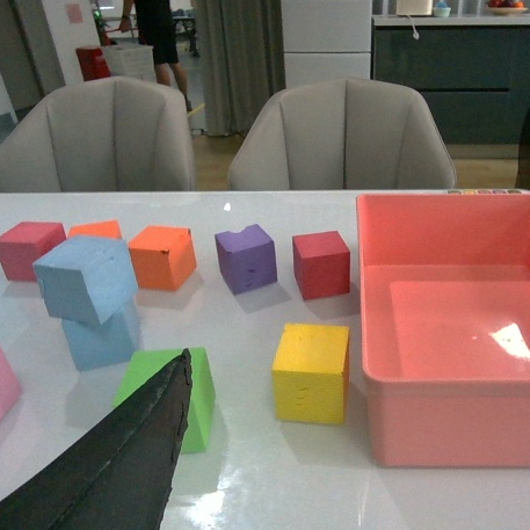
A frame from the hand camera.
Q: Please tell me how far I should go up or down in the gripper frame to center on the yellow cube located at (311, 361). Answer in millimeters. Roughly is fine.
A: Down: 198 millimetres
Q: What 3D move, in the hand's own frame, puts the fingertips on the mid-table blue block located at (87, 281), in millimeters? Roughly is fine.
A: Left: 220 millimetres; down: 152 millimetres; forward: 265 millimetres
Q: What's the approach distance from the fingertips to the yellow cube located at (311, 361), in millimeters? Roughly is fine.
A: About 214 millimetres
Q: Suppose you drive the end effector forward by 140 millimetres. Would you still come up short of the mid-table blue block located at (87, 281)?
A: Yep
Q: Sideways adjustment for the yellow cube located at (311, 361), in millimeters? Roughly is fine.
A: Left: 21 millimetres
